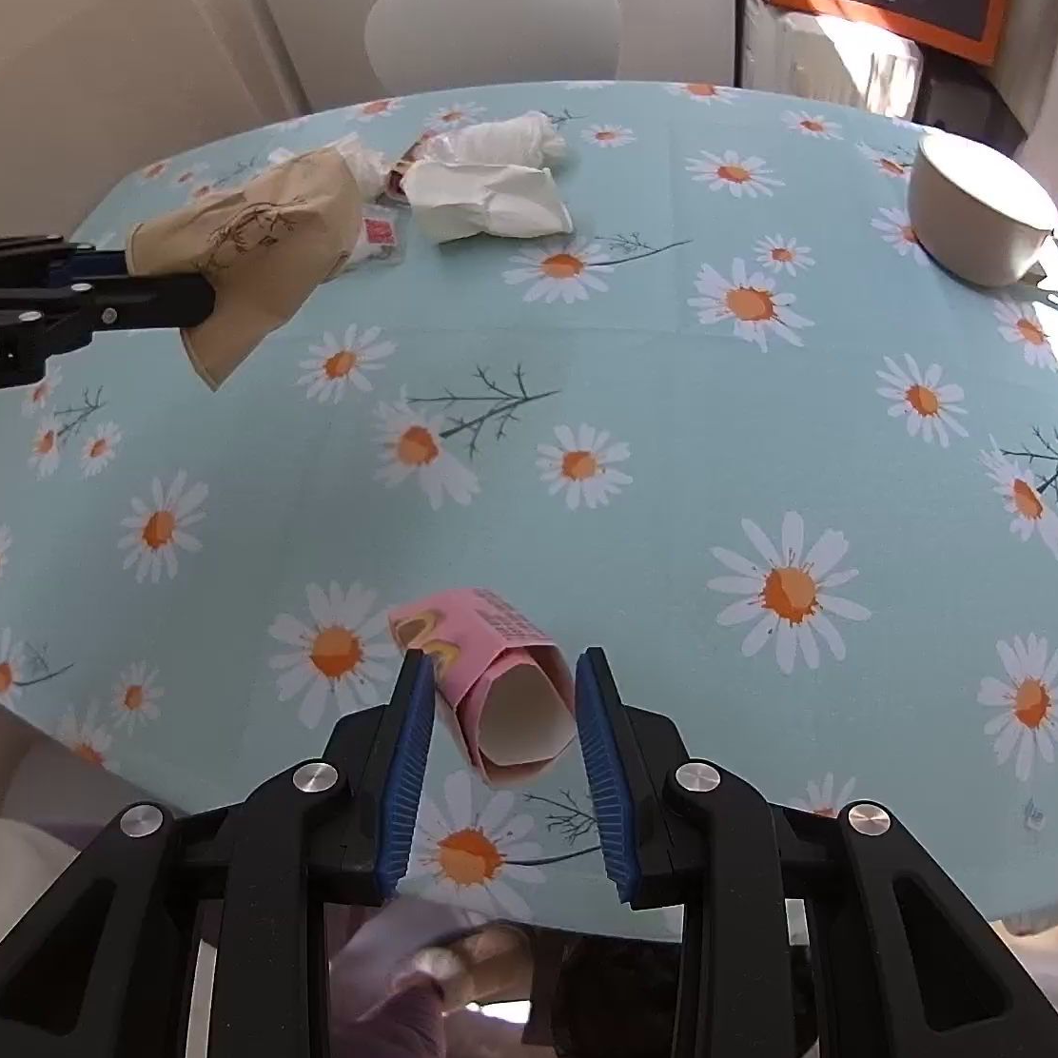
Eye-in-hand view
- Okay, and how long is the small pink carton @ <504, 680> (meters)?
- Approximately 0.050 m
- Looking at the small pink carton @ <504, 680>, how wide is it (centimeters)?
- Approximately 2.7 cm
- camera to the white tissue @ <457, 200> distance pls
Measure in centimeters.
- Approximately 29.1 cm
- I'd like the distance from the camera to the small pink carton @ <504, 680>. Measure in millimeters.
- Approximately 127 mm
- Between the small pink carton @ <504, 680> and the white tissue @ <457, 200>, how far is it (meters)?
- Approximately 0.271 m
